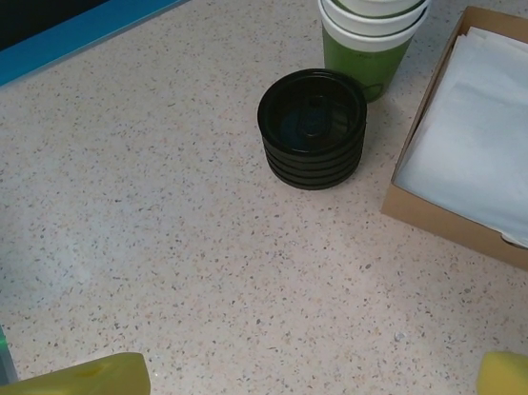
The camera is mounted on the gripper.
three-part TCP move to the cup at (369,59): 0.052 m to the right, 0.064 m up, 0.291 m forward
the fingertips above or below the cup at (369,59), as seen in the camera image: below
